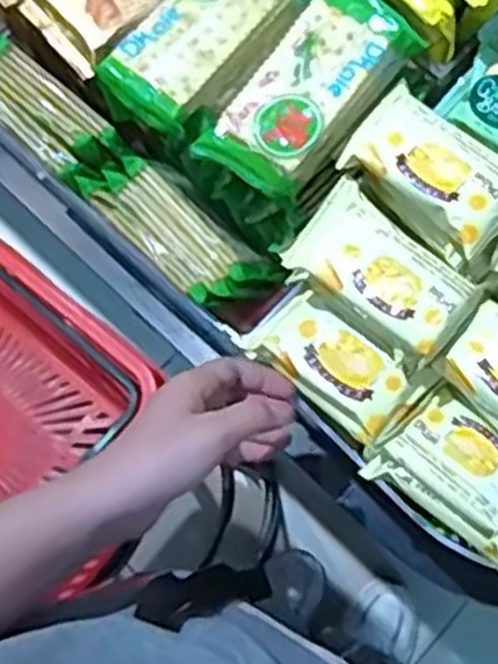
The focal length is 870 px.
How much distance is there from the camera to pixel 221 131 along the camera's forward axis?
0.481 m

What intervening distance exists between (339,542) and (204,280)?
36.08 inches

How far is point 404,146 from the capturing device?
1.492ft

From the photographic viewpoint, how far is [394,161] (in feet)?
1.492

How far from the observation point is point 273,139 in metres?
0.474

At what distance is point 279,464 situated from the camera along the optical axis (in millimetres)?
1432

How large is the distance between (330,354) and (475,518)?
12.6cm

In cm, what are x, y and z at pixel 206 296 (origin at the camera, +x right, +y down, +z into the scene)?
(-2.5, -2.3, 56.2)

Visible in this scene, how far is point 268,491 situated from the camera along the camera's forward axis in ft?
4.712

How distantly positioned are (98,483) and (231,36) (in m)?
0.252

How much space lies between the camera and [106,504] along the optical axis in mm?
454

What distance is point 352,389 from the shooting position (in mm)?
508

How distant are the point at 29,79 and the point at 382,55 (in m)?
0.273

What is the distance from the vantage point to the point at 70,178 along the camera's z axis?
0.595 m

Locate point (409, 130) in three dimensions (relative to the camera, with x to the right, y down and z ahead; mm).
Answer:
(87, -109, 458)

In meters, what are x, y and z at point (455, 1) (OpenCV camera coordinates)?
(0.120, -0.193, 0.486)

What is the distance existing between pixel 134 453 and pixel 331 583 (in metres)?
0.973
